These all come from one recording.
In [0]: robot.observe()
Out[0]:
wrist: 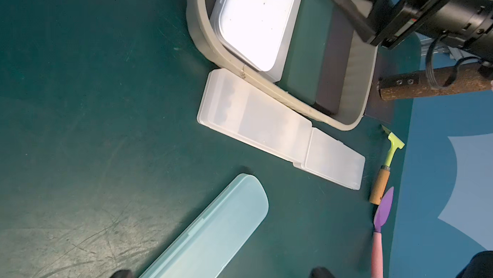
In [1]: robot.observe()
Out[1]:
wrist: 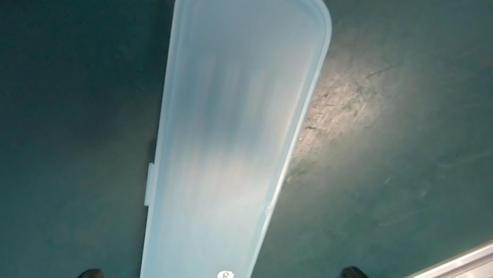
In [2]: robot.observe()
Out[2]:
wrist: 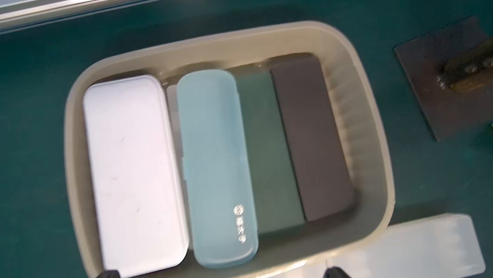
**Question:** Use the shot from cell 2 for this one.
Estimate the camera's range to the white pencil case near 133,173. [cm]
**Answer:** roughly 26.0 centimeters

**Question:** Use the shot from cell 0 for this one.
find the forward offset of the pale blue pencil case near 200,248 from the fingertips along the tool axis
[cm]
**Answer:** roughly 13.8 centimeters

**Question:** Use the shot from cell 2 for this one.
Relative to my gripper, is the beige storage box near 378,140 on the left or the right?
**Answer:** right

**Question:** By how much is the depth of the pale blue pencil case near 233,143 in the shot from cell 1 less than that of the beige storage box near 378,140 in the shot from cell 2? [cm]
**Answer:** 13.7 centimeters

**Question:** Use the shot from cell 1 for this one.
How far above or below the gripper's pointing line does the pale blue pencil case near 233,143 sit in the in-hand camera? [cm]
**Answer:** up by 1.7 centimeters

